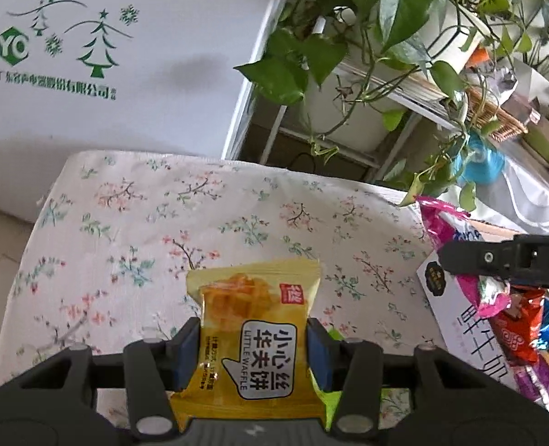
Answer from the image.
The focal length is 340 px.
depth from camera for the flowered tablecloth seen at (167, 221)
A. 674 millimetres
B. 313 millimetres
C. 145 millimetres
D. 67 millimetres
B
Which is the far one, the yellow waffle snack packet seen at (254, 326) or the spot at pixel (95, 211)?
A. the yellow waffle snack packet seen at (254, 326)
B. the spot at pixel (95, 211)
B
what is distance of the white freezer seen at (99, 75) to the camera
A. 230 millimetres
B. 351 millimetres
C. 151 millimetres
B
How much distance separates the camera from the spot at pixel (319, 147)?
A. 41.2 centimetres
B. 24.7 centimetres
A
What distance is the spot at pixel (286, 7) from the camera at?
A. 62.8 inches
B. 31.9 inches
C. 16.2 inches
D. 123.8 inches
C
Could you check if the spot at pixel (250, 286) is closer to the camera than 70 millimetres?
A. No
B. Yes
A
